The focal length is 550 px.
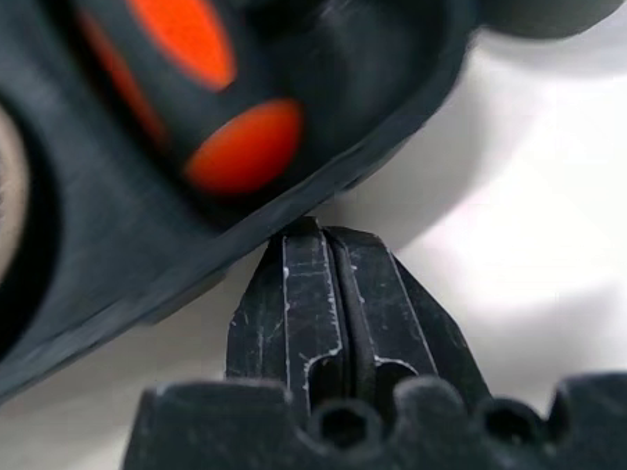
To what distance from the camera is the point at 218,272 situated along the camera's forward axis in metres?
0.081

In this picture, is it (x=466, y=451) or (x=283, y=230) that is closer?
(x=466, y=451)

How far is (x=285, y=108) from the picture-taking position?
99 millimetres

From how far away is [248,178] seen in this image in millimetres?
98

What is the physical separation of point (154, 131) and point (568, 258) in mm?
84

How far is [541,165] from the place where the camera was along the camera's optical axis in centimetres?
11.8

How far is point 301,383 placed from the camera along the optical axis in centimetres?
6.4

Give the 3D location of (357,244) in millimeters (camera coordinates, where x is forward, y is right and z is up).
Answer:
(101, 8, -2)

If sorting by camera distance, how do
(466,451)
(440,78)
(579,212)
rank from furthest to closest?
(579,212) > (440,78) > (466,451)

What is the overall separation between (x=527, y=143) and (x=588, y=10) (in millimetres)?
33

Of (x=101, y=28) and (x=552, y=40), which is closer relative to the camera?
(x=101, y=28)

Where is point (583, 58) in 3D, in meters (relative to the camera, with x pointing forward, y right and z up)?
(0.126, 0.061, 0.040)

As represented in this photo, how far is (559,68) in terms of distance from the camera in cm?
12.5

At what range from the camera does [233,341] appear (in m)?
0.076

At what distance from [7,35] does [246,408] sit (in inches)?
3.64

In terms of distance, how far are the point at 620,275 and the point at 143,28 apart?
0.337 ft

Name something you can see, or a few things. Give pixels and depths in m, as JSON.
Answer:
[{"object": "orange-capped screwdriver handle", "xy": [243, 150], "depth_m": 0.095}]

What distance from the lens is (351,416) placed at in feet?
0.202
